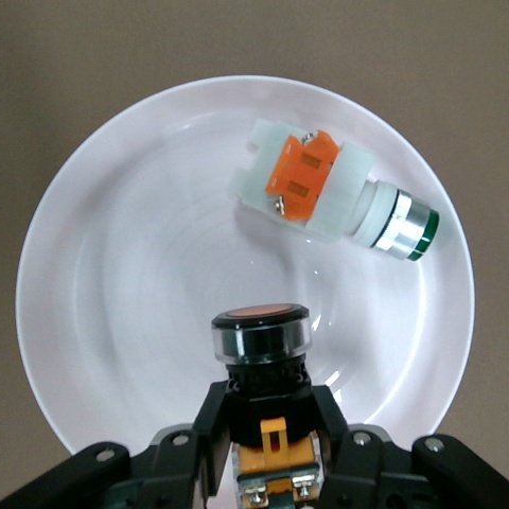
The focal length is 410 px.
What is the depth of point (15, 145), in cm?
17.7
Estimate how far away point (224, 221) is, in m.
0.182
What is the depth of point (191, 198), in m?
0.180
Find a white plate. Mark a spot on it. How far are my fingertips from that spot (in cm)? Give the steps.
Where the fingertips would meet: pixel (272, 405), depth ≈ 16.4 cm
White plate: pixel (142, 248), depth ≈ 17.9 cm
Ahead = object depth - fingertip depth = 17.9 - 16.4 = 1.5 cm
Right of the fingertips ≈ -5.8 cm
Down from the fingertips ≈ -6.3 cm
Straight-line distance = sqrt(ahead^2 + right^2 + down^2) = sqrt(1.5^2 + (-5.8)^2 + (-6.3)^2) = 8.7 cm
